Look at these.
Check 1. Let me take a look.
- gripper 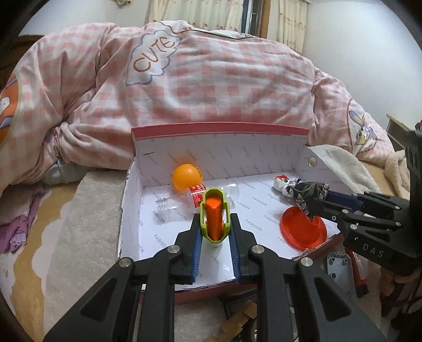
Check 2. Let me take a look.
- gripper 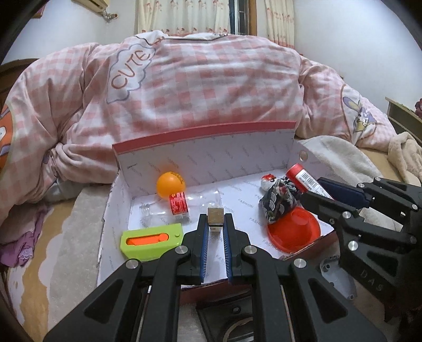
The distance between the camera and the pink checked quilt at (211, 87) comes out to 21.8 cm.
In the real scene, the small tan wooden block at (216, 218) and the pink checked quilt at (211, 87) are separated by 19.6 cm, point to point.
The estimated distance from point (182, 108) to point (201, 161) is 8.4 cm.
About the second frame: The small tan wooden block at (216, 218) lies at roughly 11.4 cm from the camera.
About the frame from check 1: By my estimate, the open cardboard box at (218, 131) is 20.1 cm from the camera.
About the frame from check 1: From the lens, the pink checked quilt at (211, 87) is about 21.3 cm away.
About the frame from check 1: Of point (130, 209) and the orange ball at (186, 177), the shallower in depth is point (130, 209).
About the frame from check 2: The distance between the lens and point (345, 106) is 31.7 cm.
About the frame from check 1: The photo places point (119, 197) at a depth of 19.8 cm.
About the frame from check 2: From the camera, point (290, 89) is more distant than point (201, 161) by 3.9 cm.
